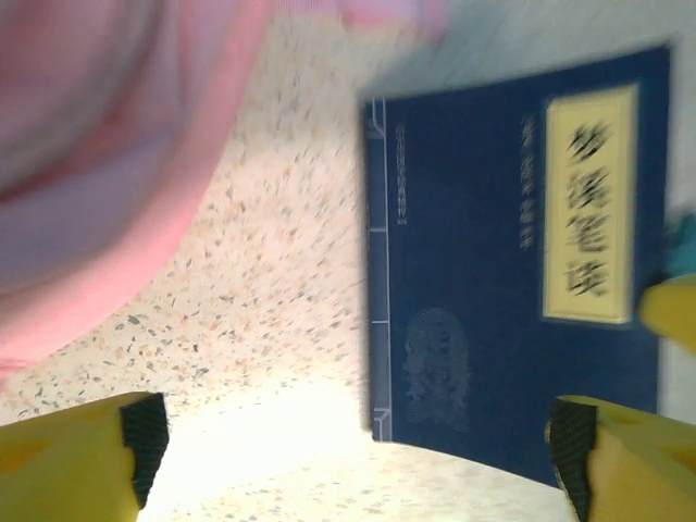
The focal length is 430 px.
Need the cream label at pixel column 591, row 203's length.
Approximately 93 mm.
What does the book at pixel column 511, row 272 measure across?
Approximately 133 mm.
What's the z-distance of the book at pixel column 511, row 272 from the camera?
Approximately 193 mm.
